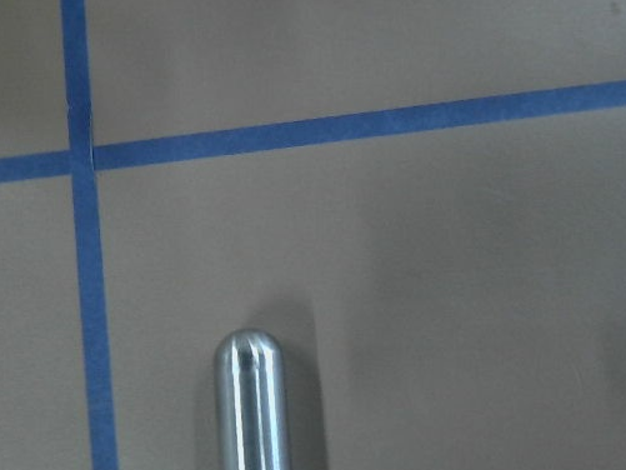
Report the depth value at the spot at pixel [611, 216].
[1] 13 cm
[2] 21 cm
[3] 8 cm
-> [2] 21 cm
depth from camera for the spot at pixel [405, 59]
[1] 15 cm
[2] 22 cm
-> [2] 22 cm
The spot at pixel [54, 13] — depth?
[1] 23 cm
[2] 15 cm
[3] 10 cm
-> [1] 23 cm
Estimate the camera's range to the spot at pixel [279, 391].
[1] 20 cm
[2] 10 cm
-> [1] 20 cm
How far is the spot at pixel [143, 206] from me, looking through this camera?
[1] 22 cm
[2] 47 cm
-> [1] 22 cm
